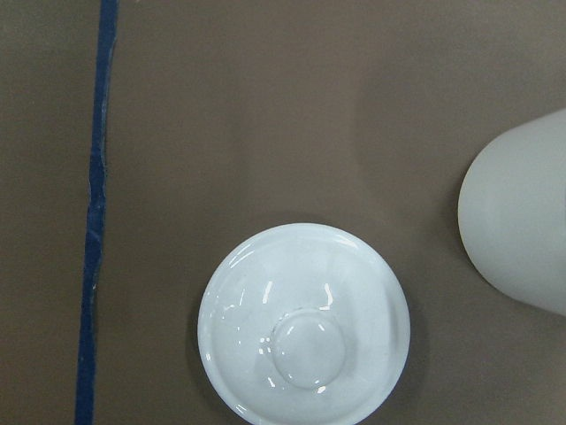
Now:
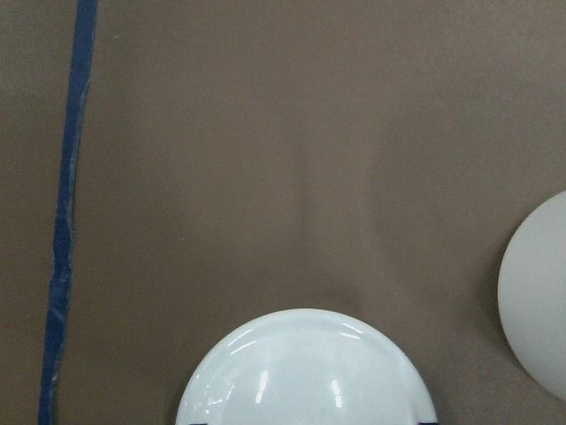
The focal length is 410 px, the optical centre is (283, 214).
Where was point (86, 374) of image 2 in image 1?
[120, 284]
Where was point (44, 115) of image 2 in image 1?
[78, 68]
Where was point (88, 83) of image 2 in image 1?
[115, 40]
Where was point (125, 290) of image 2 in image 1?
[151, 215]
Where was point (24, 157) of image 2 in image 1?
[61, 103]
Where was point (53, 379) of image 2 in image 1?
[93, 288]
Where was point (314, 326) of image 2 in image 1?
[309, 237]
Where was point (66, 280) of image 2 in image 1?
[101, 206]
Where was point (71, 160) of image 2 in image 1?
[102, 106]
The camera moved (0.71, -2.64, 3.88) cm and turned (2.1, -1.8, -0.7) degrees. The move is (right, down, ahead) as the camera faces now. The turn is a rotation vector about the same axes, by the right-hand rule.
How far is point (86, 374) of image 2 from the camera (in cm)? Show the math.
Same point in image 1: (120, 284)
Lens distortion: small
Corrected for the turn = (120, 284) rotated by (-2.1, 1.8, 0.7) degrees = (133, 297)
Shift in y = 297 - 374 = -77 px
Pixels from centre = 297 - 214 = 83 px
Depth = (focal length * move down - pixels from centre * move ahead) / shift = (410 * (-2.64) - 83 * 3.88) / (-77) = (-1082.4 - 322.04) / (-77) = -1404.44 / (-77) = 18.2 cm
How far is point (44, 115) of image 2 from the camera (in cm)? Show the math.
Same point in image 1: (78, 68)
Lens distortion: small
Corrected for the turn = (78, 68) rotated by (-2.1, 1.8, 0.7) degrees = (98, 84)
Shift in x = 98 - 44 = 54 px
Pixels from centre = 98 - 283 = -185 px
Depth = (focal length * move right - pixels from centre * move ahead) / shift = (410 * 0.71 - (-185) * 3.88) / 54 = (291.1 - (-717.8)) / 54 = 1008.9 / 54 = 18.7 cm
